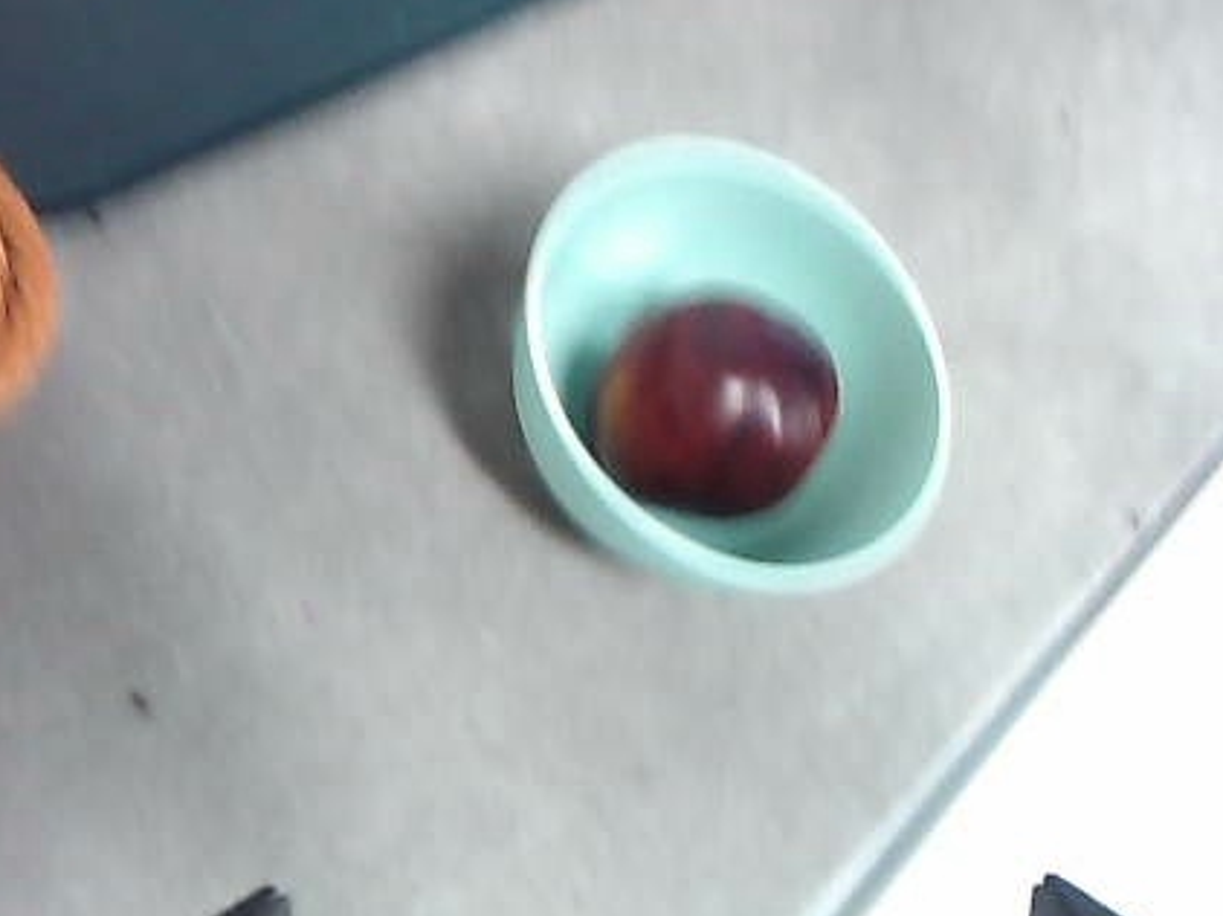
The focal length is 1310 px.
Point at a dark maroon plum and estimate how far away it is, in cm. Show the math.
Position in the image: (717, 395)
Opposite edges: (602, 378), (827, 434)
Span in the image = sqrt((827 - 602)^2 + (434 - 378)^2) = 232 px
Real span ≈ 5.9 cm
Depth = focal length * real span / span in the image = 1310 * 5.9 / 232 = 33.3 cm
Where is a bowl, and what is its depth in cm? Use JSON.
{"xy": [673, 221], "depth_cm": 36.2}
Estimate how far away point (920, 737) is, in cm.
38.5
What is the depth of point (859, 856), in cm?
36.5
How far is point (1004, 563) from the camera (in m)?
0.418
